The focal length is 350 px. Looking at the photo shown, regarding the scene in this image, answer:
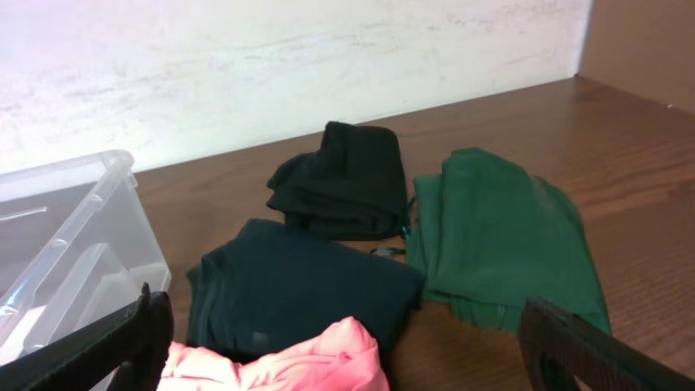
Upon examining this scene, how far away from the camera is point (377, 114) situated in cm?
63.1

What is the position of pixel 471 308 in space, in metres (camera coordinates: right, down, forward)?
(0.098, 0.088, 0.269)

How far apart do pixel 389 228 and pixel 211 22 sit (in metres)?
0.41

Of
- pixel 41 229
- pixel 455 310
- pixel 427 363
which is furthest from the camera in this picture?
pixel 41 229

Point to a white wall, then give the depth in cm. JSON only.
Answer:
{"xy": [273, 65], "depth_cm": 56.1}

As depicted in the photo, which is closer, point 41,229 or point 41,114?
point 41,229

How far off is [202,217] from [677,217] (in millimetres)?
510

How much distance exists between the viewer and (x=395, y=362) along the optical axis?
0.25m

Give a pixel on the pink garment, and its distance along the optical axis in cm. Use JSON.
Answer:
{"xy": [283, 364], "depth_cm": 21.3}

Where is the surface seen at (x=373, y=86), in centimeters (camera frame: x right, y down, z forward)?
(4.9, -18.5, 60.4)

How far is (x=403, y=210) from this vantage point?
13.58 inches

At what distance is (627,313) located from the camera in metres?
0.26

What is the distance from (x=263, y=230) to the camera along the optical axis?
1.159ft

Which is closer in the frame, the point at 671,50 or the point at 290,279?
the point at 290,279

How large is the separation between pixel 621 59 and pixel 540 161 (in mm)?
289

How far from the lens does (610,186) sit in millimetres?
376

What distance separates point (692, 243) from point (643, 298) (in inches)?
3.40

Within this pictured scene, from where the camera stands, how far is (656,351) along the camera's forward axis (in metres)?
0.23

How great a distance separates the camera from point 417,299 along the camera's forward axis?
28.1cm
